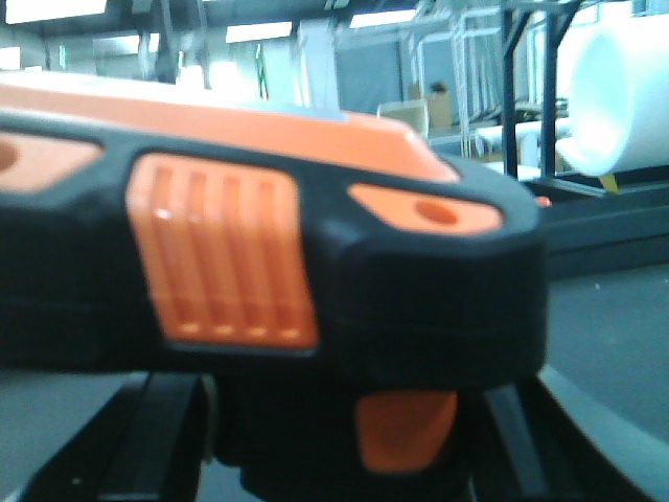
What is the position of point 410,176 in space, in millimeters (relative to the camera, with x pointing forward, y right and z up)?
(67, 10, 8)

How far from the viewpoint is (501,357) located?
6.0cm

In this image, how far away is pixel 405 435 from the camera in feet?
0.263

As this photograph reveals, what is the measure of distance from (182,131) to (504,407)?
63 millimetres

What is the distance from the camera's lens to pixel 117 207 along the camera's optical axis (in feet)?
0.178

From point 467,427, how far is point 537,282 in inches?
1.47

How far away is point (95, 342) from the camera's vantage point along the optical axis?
58mm

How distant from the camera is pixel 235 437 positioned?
0.093 m

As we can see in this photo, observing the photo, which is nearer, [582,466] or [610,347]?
[582,466]

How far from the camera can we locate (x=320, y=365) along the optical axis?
6.2 cm

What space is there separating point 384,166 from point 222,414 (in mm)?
55

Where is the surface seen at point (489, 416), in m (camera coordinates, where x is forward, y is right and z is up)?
(0.081, 0.025, -0.028)

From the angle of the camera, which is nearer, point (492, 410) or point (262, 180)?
point (262, 180)

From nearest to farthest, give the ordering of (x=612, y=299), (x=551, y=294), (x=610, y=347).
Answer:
(x=610, y=347)
(x=612, y=299)
(x=551, y=294)

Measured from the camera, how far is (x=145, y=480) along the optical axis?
71 millimetres

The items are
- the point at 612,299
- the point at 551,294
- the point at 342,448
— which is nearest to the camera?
the point at 342,448

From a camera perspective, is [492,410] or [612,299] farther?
[612,299]

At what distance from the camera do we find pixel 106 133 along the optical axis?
6.3cm

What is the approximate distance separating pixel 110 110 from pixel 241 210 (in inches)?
1.01

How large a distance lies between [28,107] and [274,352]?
0.044 metres

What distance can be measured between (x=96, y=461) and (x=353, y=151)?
0.056m

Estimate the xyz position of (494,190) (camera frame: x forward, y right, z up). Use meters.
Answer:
(0.068, 0.021, 0.006)

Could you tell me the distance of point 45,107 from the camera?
0.219 ft
